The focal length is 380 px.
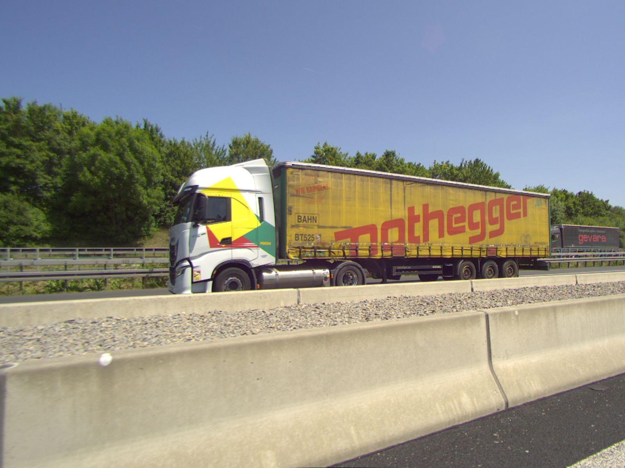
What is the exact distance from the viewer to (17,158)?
32684 millimetres

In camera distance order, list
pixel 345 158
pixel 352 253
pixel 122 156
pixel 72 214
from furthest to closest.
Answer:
pixel 345 158
pixel 72 214
pixel 122 156
pixel 352 253

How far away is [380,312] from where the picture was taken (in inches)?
171

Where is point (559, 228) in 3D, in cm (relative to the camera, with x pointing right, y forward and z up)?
(1214, 1801, 24)

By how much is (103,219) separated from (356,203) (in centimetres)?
3051

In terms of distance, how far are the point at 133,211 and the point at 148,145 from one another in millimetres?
5784

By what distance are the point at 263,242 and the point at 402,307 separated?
6863mm

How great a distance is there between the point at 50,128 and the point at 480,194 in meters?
37.1

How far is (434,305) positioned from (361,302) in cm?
97

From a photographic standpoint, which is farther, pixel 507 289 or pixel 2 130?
pixel 2 130

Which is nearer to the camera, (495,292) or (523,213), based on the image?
(495,292)

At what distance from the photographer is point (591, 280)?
8.62 metres

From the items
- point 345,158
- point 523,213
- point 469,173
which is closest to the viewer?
point 523,213

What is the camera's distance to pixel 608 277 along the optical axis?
30.1 feet

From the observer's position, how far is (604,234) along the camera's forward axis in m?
48.5

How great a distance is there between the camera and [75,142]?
107 feet

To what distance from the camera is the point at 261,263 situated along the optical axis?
1118 cm

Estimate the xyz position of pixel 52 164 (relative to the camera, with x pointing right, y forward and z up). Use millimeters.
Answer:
(-22000, 34501, 5649)

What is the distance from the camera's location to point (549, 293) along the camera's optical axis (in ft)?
20.6

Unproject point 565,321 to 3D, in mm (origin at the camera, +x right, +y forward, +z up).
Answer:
(2803, 4053, -932)

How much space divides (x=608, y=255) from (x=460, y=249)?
2847cm

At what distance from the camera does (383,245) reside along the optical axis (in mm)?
13134

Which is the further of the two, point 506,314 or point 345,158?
point 345,158
